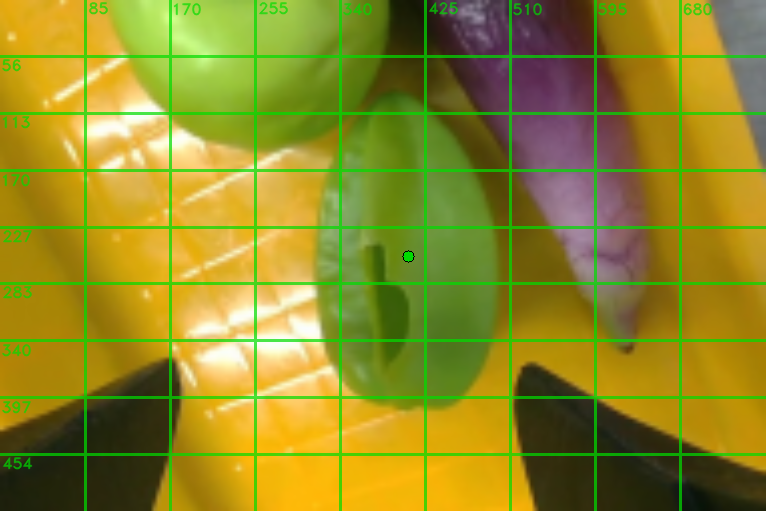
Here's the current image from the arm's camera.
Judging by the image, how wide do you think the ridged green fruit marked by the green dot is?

About 53 millimetres.

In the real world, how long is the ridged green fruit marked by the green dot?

Roughly 96 millimetres.

